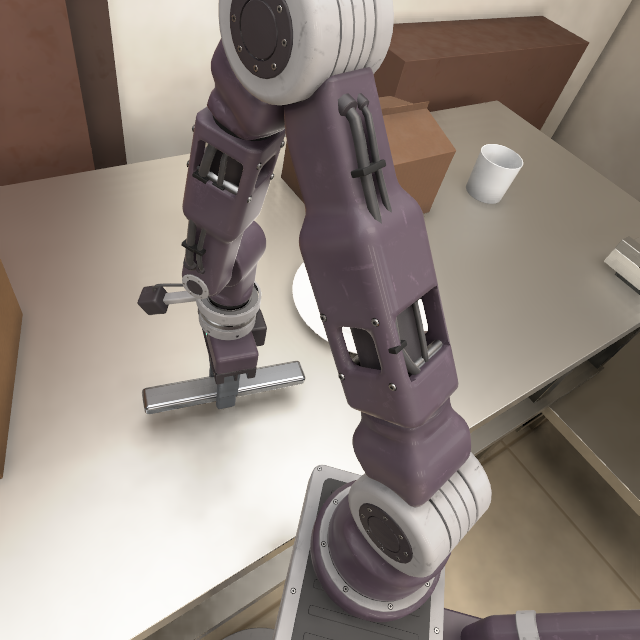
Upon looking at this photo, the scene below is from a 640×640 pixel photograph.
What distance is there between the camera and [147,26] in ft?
3.853

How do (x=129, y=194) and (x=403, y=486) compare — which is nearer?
(x=403, y=486)

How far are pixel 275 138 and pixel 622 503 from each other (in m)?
1.897

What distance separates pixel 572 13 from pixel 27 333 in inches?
90.28

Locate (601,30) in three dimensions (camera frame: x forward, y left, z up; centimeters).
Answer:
(220.6, -123.9, 127.4)

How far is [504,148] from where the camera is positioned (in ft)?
3.851

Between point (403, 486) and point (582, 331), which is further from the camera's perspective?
point (582, 331)

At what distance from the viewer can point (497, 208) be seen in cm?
118.2

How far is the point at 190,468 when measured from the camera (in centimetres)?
65.2

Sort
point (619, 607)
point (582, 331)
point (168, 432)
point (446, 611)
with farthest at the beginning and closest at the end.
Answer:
point (619, 607)
point (582, 331)
point (168, 432)
point (446, 611)

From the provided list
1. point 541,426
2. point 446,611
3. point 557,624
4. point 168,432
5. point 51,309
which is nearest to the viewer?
point 557,624

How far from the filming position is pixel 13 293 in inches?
28.01

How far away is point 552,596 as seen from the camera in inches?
57.97

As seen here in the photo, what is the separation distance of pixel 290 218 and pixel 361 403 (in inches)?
28.81

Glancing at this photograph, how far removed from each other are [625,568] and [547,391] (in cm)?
69.6

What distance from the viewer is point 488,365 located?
862 mm

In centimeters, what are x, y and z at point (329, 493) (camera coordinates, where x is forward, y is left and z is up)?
(52.8, -1.0, -18.3)

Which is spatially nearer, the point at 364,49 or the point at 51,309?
the point at 364,49

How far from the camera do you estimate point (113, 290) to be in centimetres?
81.4

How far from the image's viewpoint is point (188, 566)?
22.79 inches

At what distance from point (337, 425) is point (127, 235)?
509 millimetres

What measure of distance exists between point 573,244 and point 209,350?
3.049ft

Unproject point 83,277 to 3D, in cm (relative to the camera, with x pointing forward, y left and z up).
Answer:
(82.0, 38.7, 6.9)
